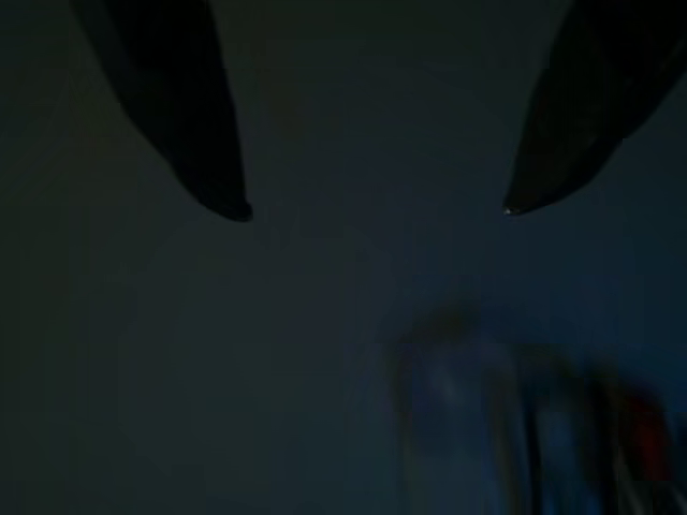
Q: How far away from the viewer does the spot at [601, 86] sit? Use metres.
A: 0.074 m
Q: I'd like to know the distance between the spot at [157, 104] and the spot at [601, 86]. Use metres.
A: 0.076 m
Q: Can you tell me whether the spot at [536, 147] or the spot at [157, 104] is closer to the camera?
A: the spot at [157, 104]
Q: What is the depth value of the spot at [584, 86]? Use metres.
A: 0.076 m
